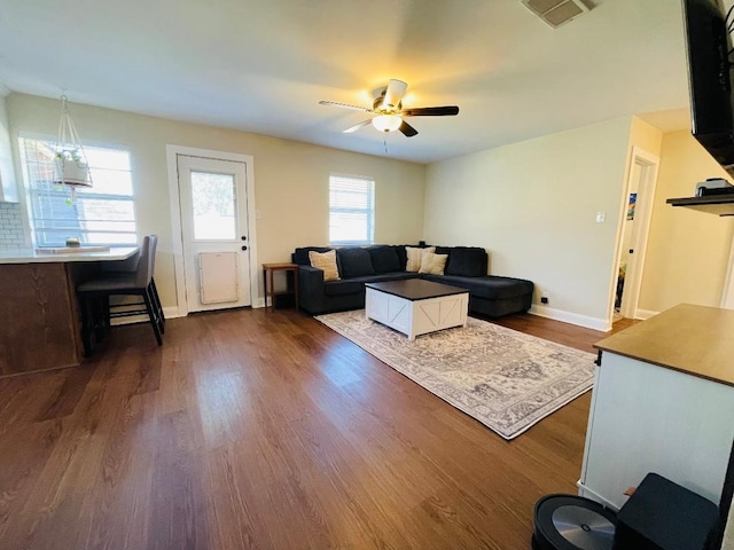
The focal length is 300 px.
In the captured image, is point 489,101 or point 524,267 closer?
point 489,101

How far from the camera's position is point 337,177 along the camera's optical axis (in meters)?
4.98

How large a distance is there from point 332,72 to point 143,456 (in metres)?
2.88

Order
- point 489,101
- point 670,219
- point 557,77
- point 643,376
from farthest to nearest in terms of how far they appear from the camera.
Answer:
point 670,219, point 489,101, point 557,77, point 643,376

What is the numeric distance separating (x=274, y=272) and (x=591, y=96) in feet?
13.9

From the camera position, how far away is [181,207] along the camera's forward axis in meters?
3.84

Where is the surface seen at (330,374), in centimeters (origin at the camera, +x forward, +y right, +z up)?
(247, -30, -82)

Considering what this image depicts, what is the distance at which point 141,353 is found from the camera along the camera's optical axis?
110 inches

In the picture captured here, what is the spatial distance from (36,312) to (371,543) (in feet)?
9.88

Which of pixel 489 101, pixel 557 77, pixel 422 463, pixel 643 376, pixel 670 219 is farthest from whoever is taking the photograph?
pixel 670 219

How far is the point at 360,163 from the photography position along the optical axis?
5.18 meters

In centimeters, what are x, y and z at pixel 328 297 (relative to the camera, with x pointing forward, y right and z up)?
(411, -53, -31)

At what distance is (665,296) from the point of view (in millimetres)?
3953

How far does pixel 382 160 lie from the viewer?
543 cm

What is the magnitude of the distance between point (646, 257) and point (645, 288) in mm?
431

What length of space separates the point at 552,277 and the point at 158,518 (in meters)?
4.51

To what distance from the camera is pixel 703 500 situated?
0.91 m

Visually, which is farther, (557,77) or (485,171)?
(485,171)

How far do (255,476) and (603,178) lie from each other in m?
4.45

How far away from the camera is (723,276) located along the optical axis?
11.6 ft

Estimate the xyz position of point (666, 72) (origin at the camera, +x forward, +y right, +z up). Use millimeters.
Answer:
(2355, 2357, 1591)

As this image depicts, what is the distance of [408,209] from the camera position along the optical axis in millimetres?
5887

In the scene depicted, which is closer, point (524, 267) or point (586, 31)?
point (586, 31)
